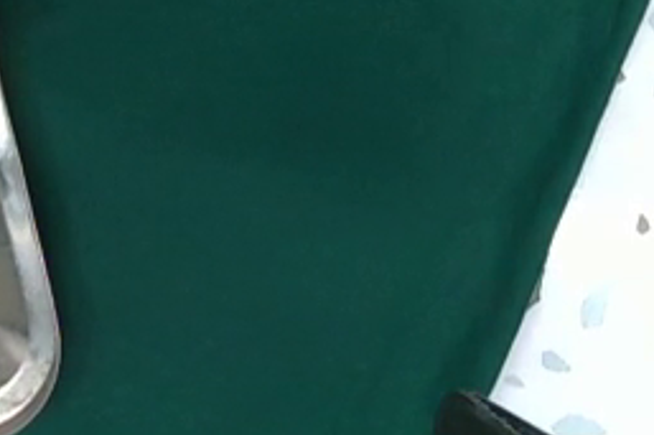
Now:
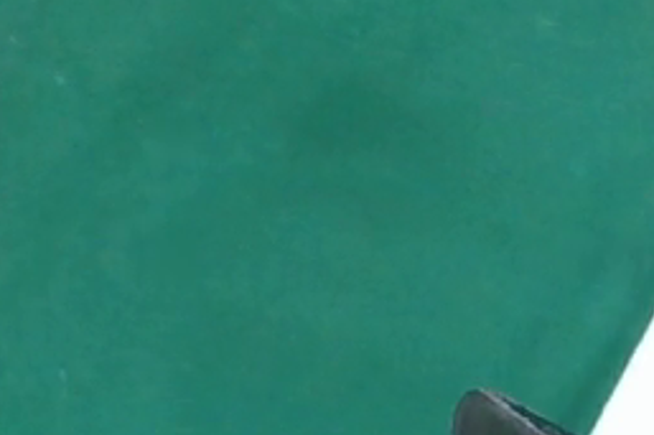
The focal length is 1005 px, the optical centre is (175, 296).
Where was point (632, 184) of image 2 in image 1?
out of view
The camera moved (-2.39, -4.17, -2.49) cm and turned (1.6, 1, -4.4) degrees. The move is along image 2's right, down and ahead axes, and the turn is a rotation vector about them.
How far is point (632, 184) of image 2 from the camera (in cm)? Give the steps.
In image 1: out of view, so can't triangulate
Depth by eye ~ 25.4 cm
